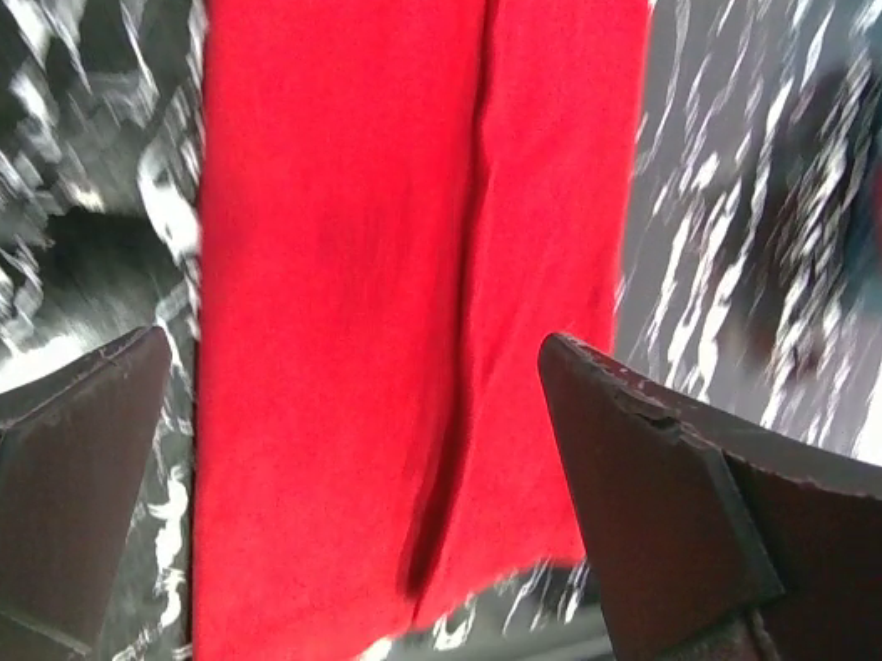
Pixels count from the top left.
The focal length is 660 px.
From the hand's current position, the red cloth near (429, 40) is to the right.
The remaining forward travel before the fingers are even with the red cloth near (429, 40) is 15.1 cm.
